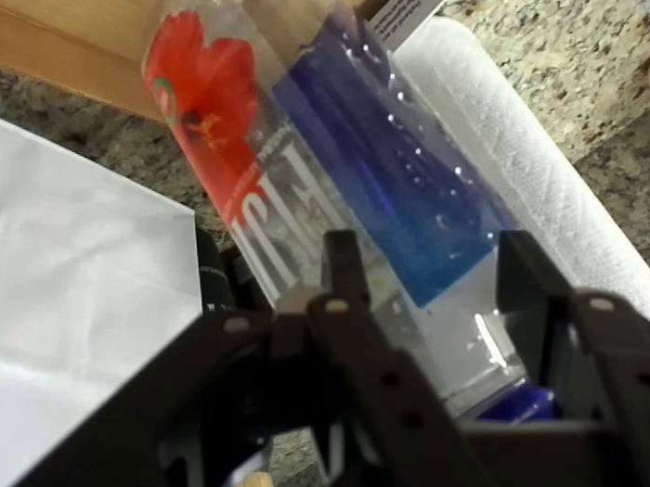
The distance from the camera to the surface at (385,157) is 17.9 cm.
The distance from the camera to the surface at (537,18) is 50.8 cm.
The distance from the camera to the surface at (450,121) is 41.1 cm.
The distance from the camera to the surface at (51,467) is 8.7 cm.
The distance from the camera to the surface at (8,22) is 35.5 cm.
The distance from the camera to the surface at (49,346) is 30.1 cm.
